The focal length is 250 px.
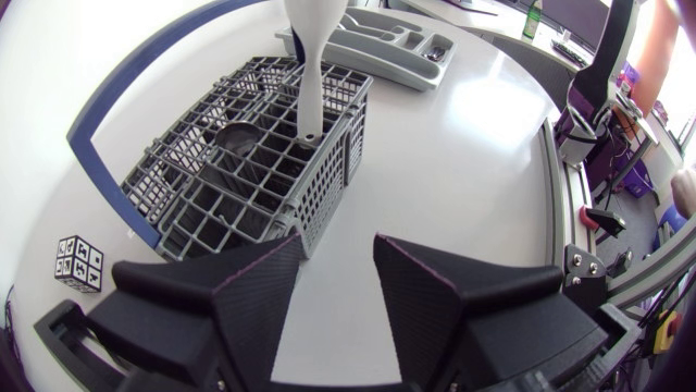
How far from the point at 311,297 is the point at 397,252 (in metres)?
0.17

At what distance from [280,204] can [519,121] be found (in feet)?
1.54

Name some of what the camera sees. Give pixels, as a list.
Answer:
- white-handled utensil (310, 75)

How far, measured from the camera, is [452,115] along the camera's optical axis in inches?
14.77

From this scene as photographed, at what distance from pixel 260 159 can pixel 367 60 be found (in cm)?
32.9

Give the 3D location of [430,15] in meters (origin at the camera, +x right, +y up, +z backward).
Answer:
(0.395, 0.691, -0.836)

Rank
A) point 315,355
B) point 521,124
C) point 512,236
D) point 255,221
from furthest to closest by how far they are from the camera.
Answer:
1. point 521,124
2. point 512,236
3. point 315,355
4. point 255,221

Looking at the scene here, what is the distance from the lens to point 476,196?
0.28 metres

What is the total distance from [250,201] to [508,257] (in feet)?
0.91

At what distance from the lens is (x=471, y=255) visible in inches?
9.25

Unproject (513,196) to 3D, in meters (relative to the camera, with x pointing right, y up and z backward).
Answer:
(0.244, -0.026, -0.279)

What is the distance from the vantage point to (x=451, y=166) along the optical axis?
1.018 ft

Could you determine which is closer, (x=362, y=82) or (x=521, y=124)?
(x=362, y=82)

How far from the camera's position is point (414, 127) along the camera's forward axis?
0.35 m

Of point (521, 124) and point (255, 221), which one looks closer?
point (255, 221)

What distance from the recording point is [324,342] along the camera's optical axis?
188 mm

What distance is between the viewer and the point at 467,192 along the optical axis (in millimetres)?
284

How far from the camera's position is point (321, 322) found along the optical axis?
0.20 metres
